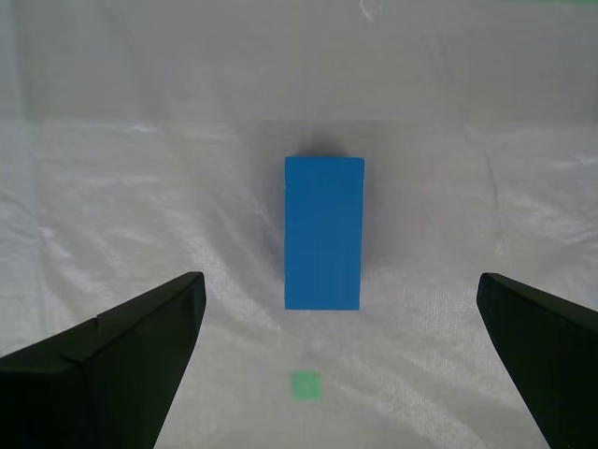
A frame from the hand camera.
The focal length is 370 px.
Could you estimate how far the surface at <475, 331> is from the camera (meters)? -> Looks like 0.224 m.
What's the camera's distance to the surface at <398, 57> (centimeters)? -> Around 20.4 cm.
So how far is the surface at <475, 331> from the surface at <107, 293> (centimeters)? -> Roughly 22.7 cm.
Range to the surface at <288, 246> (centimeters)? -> Somewhere near 18.6 cm.
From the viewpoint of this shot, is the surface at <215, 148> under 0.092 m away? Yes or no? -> no
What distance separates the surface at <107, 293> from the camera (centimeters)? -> About 22.5 cm from the camera.
